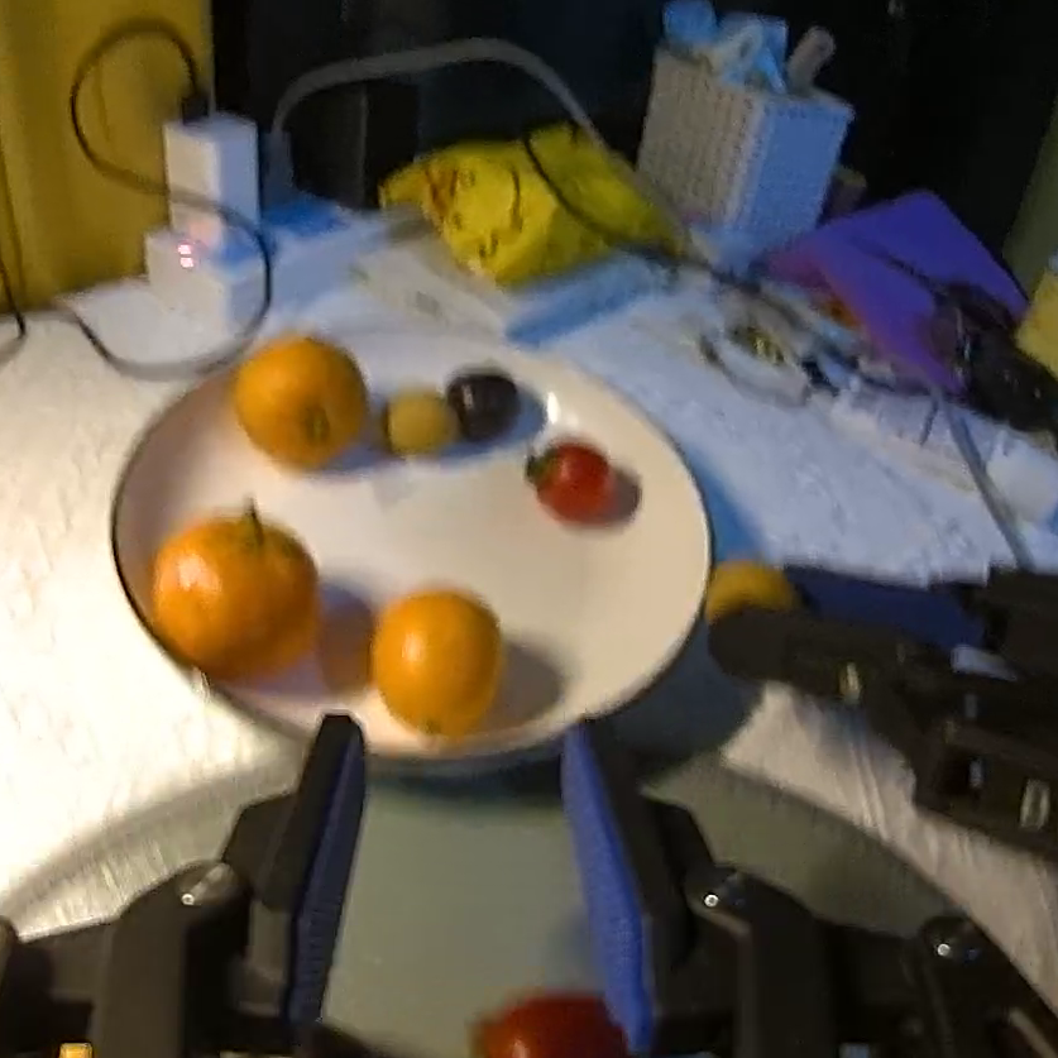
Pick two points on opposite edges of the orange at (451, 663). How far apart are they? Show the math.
Actual size: about 3.1 cm
Edges: (372, 657), (500, 668)
Size in the image = sqrt((500 - 372)^2 + (668 - 657)^2) = 128 px
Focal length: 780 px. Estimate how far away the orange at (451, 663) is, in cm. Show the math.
Depth = focal length * actual size / size in the image = 780 * 3.1 / 128 = 18.9 cm
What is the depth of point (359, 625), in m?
0.218
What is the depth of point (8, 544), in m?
0.227
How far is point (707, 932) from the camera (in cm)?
7.5
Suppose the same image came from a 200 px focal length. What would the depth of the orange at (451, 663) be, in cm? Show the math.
Depth = focal length * actual size / size in the image = 200 * 3.1 / 128 = 4.8 cm
